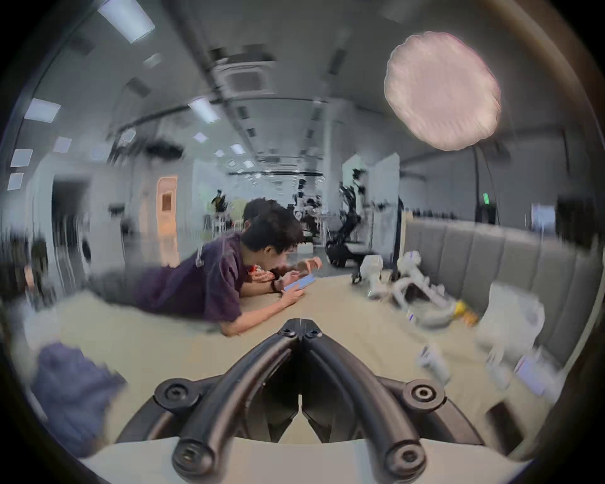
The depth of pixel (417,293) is 0.7 m.
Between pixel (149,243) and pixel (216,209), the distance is 2.8 m.
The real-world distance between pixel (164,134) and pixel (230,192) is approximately 3.9 m.
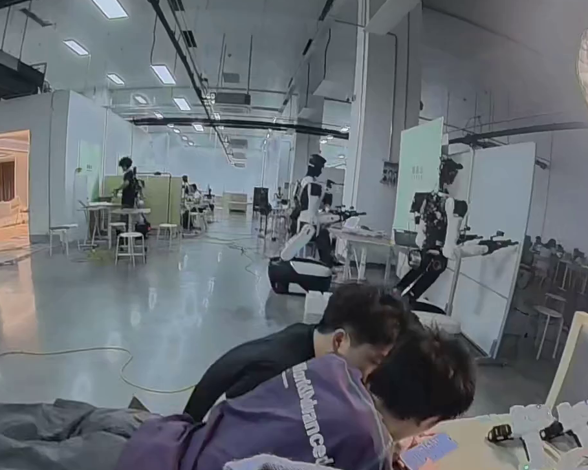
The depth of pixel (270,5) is 6.0 m.
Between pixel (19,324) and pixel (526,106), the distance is 9.3 m.
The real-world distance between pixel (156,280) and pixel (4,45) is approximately 5.1 m.
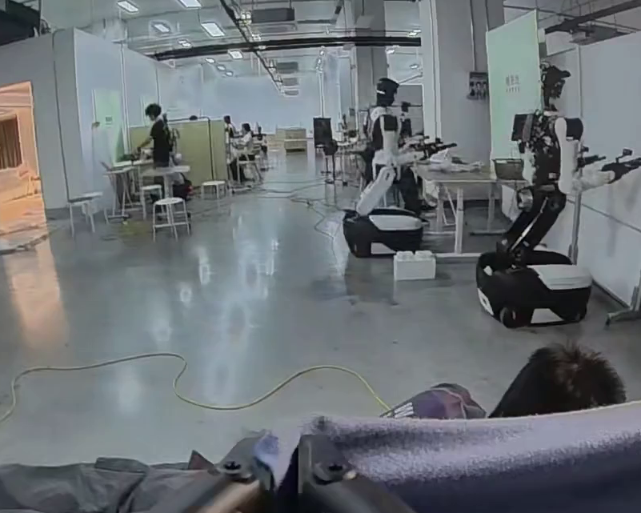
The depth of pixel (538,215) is 2.5 m.
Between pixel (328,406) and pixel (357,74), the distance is 5.8 m.
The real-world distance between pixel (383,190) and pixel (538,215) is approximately 1.6 m.
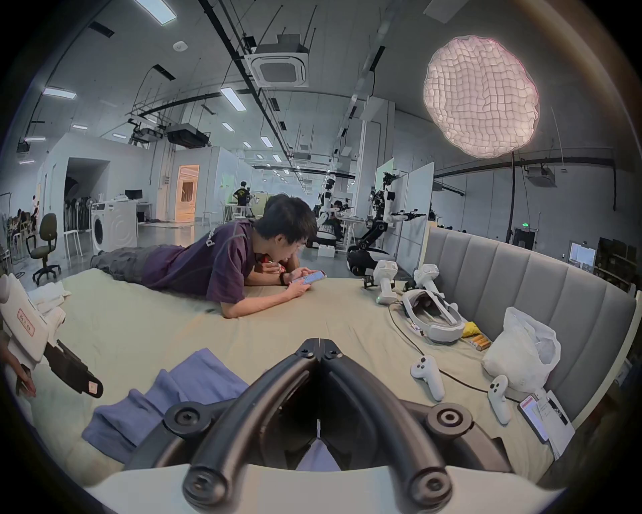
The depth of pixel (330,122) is 6.1 m.
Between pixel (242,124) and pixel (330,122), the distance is 3.4 m.
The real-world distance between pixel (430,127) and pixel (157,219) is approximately 10.7 m.
